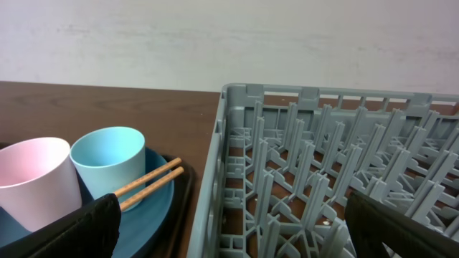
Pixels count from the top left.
Using the gripper's own axes, the move from the fingertips to the blue plate at pixel 142,219 is 0.102 m to the left, 0.142 m down and 0.132 m forward.
To be in line with the pink cup at pixel 40,196, the fingertips should slide 0.180 m to the left.
The remaining forward travel before the fingers are even with the pink cup at pixel 40,196 is 0.101 m.
